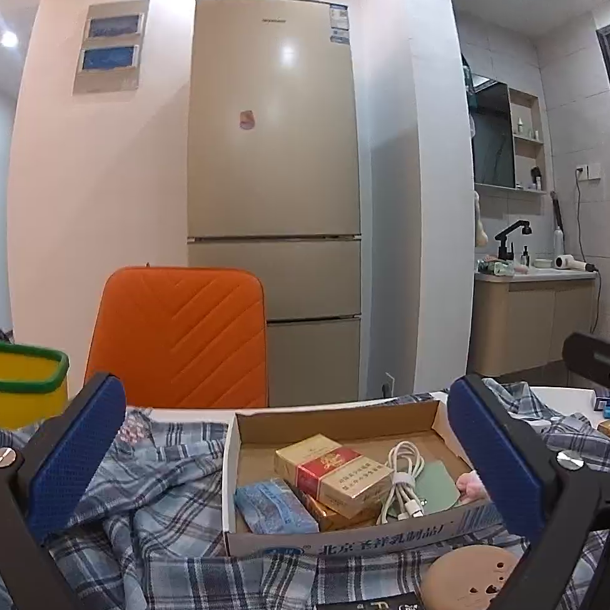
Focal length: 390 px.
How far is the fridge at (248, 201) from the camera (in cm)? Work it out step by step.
True size ≈ 51.1 cm
Edges: (188, 201), (359, 201)
Size in pixels = 359 − 188 = 171 px
Distance = focal length × true size / size in pixels = 390 × 51.1 / 171 = 116.5 cm
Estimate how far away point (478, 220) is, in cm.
133.8
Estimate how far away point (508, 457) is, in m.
0.070
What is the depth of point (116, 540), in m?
0.200
